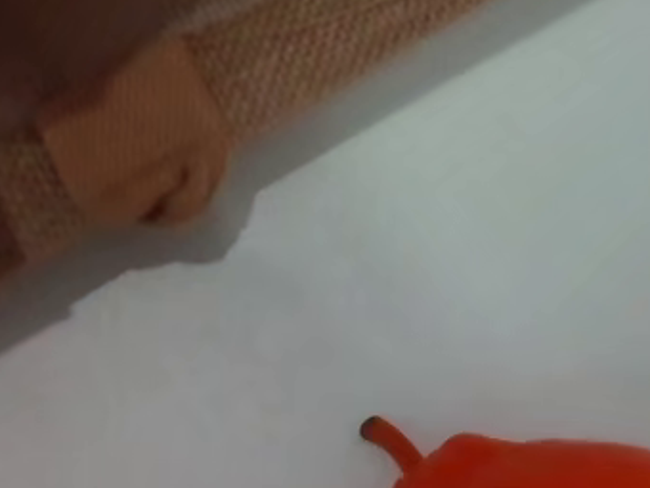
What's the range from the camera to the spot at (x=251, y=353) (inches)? Around 10.5 inches
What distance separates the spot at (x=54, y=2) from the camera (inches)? Around 10.8 inches
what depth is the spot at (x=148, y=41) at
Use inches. Around 10.7 inches
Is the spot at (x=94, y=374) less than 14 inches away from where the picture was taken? Yes
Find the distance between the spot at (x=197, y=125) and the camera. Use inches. Around 10.4 inches
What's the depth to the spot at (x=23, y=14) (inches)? Around 10.8 inches
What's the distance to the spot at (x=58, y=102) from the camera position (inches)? Around 10.6 inches
